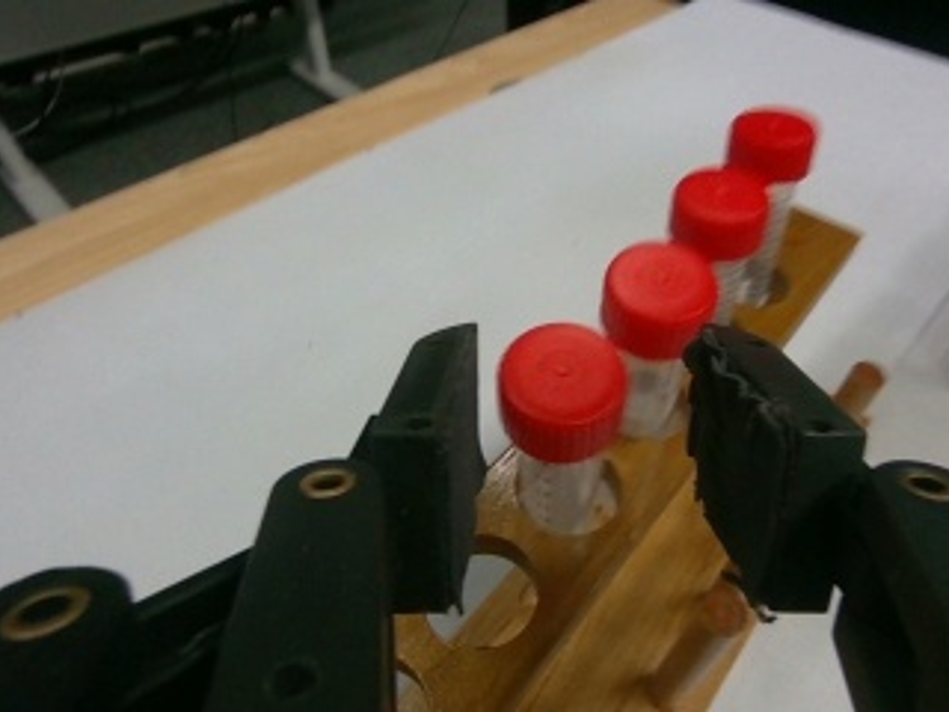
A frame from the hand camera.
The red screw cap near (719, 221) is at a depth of 13 centimeters.
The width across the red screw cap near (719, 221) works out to 2 centimeters.
